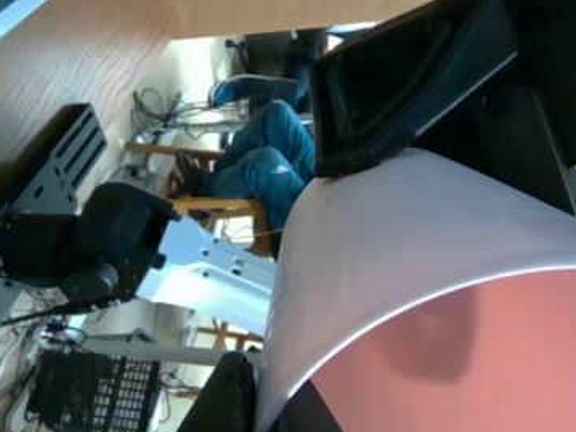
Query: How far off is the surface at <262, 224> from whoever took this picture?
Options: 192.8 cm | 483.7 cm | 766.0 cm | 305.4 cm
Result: 192.8 cm
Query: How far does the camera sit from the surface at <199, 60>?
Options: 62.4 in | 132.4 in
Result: 132.4 in
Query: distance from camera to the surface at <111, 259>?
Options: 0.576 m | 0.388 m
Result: 0.388 m
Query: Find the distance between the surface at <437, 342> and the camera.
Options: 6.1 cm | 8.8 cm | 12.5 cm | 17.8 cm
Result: 12.5 cm
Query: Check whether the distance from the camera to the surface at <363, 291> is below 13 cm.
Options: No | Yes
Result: Yes
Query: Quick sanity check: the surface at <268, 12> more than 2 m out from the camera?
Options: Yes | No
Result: No
